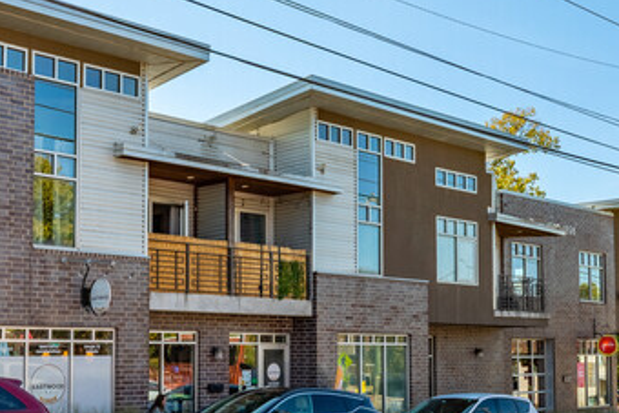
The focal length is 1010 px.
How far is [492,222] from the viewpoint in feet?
99.9

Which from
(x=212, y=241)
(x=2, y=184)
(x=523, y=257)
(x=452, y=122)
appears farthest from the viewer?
(x=523, y=257)

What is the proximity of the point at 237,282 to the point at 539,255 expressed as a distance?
49.2 feet

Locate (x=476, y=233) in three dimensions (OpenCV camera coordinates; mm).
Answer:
(4900, 810, 30033)

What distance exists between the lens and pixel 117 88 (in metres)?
20.6

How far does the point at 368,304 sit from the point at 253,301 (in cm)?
415

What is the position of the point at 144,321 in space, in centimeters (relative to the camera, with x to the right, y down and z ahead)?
(-338, 235, 2047)

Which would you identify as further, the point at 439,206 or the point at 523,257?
the point at 523,257

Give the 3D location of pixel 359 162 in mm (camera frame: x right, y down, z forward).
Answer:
(1295, -1135, 26368)

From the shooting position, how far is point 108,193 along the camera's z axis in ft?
66.3

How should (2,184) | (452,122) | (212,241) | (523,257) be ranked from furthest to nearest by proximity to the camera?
(523,257), (452,122), (212,241), (2,184)

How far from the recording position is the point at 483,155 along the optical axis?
3076 centimetres

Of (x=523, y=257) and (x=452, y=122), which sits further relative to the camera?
(x=523, y=257)

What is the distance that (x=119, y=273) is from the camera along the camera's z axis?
2016cm

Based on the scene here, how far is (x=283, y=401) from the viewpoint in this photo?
52.6ft

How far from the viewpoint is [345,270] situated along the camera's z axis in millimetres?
25648

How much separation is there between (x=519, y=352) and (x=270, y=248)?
1390 centimetres

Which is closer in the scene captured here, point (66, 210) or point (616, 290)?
point (66, 210)

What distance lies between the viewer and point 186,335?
2259cm

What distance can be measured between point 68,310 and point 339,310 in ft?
26.4

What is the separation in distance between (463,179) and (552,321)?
809cm

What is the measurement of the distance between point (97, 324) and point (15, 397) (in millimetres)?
6778

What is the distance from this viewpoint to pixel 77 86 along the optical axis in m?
19.9
